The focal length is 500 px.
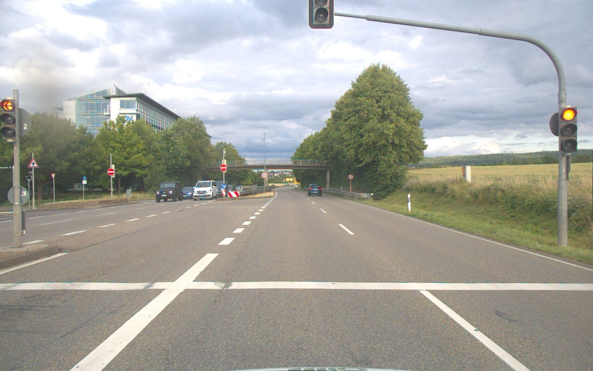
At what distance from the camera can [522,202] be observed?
22.6m

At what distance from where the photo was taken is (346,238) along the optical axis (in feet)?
46.6

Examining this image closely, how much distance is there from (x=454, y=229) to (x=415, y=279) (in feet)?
32.2

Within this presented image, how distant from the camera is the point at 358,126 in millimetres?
50561

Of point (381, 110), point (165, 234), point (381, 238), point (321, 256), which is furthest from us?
point (381, 110)

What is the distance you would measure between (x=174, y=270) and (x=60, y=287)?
1.98 metres

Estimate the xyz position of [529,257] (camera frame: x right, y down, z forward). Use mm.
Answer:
(4888, 1522, 10691)

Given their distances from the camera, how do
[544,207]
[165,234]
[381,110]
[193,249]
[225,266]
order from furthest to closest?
1. [381,110]
2. [544,207]
3. [165,234]
4. [193,249]
5. [225,266]

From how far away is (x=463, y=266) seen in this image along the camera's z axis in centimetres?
953

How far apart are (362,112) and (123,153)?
1816 inches

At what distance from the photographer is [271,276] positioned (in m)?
8.15

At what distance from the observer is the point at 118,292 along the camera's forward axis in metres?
7.04

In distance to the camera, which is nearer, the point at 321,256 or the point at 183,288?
the point at 183,288

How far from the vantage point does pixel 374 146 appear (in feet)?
170

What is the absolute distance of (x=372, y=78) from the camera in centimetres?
5267

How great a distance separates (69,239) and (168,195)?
36338 mm

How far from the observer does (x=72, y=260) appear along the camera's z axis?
10000 mm

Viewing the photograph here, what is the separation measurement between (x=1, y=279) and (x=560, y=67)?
1329 centimetres

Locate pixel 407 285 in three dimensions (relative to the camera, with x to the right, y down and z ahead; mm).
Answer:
(1630, 1496, 7626)

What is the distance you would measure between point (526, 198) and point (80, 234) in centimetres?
1833

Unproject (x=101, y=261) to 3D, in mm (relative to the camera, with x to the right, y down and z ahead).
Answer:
(-3899, 1462, 9738)

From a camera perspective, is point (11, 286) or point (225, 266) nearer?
point (11, 286)

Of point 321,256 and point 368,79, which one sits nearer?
point 321,256
